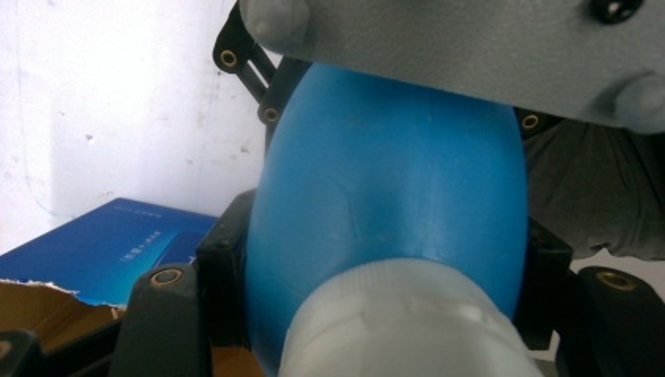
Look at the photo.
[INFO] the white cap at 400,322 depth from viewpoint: 5.1 cm
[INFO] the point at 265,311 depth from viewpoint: 7.6 cm
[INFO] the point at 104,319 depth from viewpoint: 32.4 cm
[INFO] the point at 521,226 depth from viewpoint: 7.7 cm
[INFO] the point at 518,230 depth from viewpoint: 7.7 cm
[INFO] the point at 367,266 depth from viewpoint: 6.4 cm
